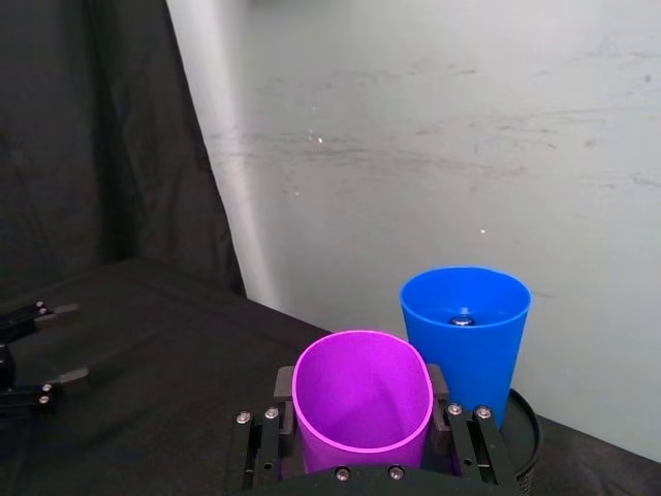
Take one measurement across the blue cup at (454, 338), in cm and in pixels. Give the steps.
Physical size ≈ 5.3 cm
Edges: (406, 327), (517, 353)
Size in the image = √((517 - 406)² + (353 - 327)²) = 114 px
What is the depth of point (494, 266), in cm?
65.5
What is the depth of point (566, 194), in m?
0.55
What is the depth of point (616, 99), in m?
0.48
